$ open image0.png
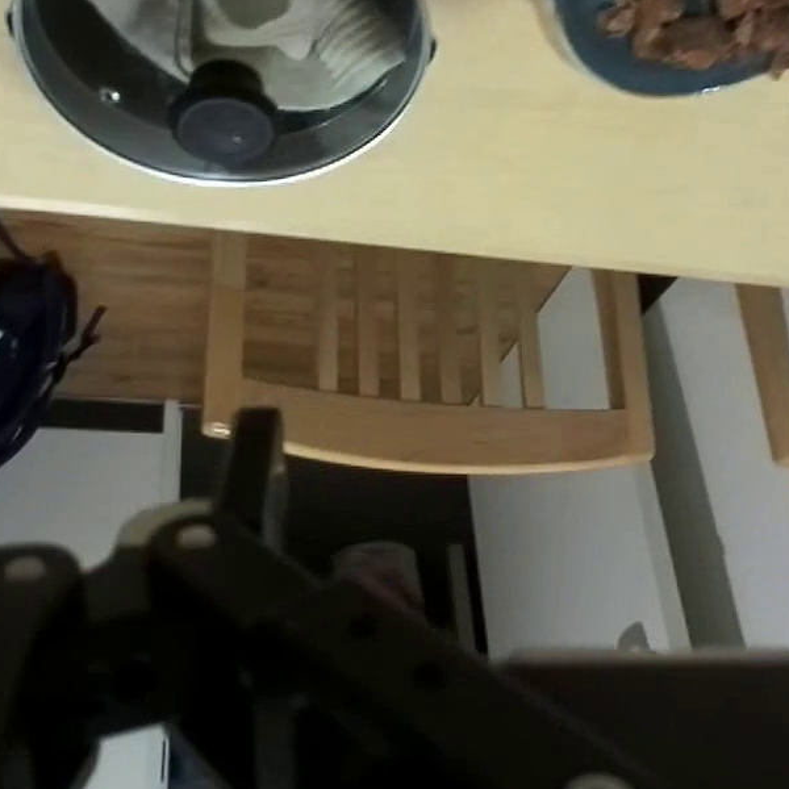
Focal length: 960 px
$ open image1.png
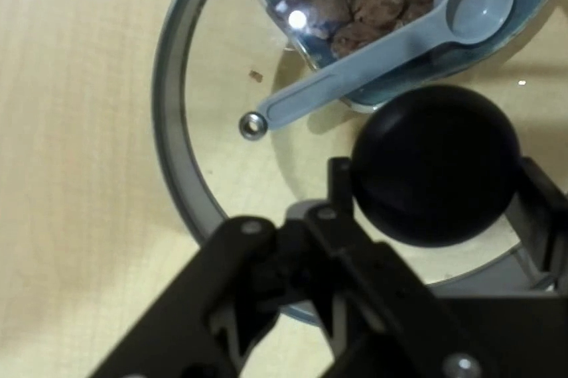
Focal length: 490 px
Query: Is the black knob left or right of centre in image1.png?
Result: Right.
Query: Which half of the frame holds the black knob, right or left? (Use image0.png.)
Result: Left.
